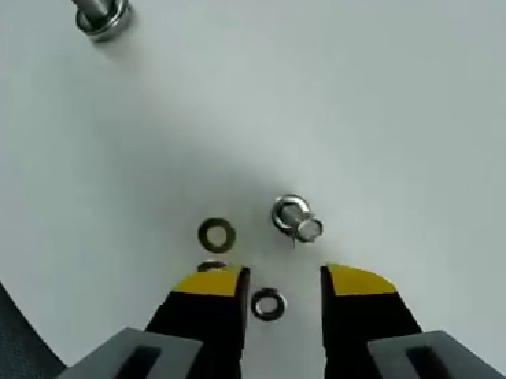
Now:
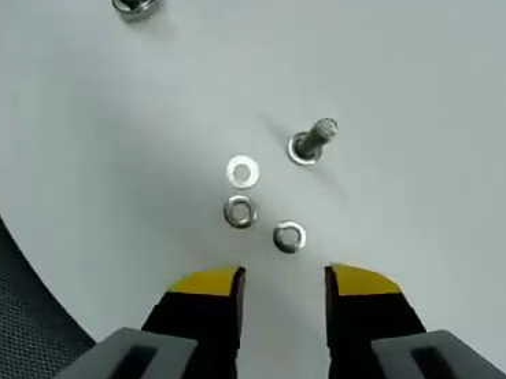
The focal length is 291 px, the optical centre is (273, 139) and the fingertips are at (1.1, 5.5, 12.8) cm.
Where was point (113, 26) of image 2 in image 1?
[79, 46]
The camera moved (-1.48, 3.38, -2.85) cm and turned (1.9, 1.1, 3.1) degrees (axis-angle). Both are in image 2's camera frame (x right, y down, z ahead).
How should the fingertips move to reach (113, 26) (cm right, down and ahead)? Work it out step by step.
In image 1: (79, 46)
Lens distortion: too large to triangulate
Depth by eye ≈ 18.6 cm
Right of the camera ≈ -12.3 cm
Down from the camera ≈ -8.6 cm
From the fingertips = (right, down, depth) − fingertips = (-12.3, -8.6, 18.6) − (1.1, 5.5, 12.8) = (-13.4, -14.1, 5.8) cm
If I closed now, would that point be between the fingertips? no
